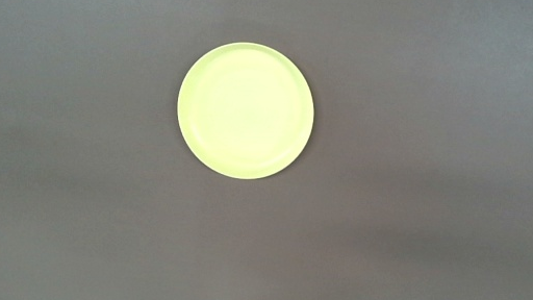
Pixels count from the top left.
The estimated width of the yellow plate at 245,103 is 18.5 centimeters.
